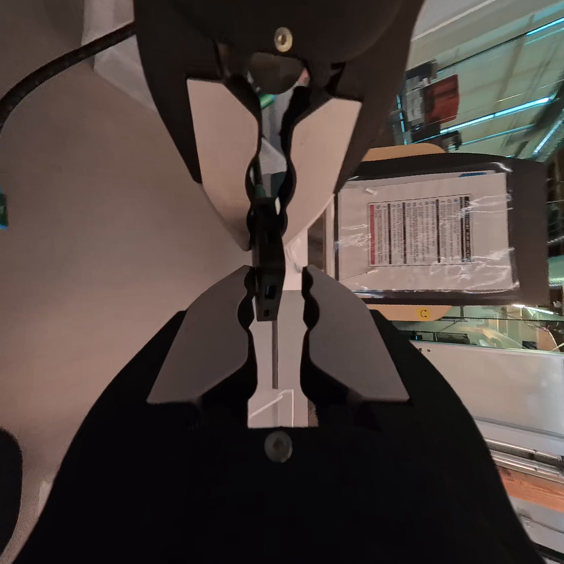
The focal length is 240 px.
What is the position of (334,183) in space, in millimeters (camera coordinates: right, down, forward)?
(26, -49, 117)

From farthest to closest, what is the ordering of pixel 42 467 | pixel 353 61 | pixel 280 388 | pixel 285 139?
1. pixel 280 388
2. pixel 42 467
3. pixel 285 139
4. pixel 353 61

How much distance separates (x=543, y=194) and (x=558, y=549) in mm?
5615

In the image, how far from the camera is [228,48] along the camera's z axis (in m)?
0.084

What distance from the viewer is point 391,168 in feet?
1.521

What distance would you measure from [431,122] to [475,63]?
2.798 feet

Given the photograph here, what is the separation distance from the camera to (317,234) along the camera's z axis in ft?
3.091

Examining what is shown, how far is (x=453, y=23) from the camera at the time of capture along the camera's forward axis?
238.5cm

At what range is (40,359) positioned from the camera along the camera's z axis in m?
0.215

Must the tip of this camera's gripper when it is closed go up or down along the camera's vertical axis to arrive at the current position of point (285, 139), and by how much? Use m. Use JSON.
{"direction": "up", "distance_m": 0.055}

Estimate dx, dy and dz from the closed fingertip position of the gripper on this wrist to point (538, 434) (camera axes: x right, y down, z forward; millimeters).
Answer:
(3093, 1847, 2703)

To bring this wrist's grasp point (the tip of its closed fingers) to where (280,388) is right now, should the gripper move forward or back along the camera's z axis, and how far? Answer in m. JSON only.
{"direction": "forward", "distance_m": 0.411}

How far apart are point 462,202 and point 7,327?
632 millimetres

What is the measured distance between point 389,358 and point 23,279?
0.294 metres

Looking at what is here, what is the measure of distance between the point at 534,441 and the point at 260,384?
14.046ft

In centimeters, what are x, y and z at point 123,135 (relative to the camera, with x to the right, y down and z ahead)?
(-18.7, -17.4, 28.0)

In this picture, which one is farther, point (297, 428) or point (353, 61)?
point (353, 61)

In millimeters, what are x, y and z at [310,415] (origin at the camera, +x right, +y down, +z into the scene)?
(270, 1254, 2227)

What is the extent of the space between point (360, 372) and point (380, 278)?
0.425 meters

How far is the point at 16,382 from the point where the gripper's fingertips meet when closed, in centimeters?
25.1

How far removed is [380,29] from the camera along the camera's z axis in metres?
0.076

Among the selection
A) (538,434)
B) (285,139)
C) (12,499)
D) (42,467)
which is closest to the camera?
(285,139)

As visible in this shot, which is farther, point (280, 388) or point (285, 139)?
point (280, 388)

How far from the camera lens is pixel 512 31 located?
2773mm

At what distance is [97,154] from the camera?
257mm

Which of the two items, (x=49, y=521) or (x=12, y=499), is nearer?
(x=49, y=521)

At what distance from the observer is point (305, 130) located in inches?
3.89
